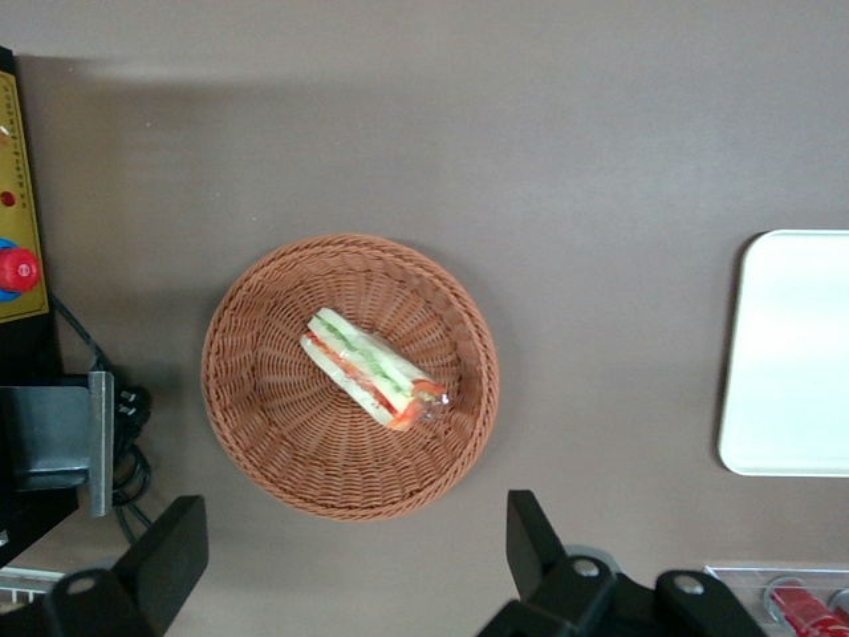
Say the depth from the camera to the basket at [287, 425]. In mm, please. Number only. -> 564
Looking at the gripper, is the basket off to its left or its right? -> left
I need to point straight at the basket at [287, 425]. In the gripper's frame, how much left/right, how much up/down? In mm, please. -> left: 141 and down: 123
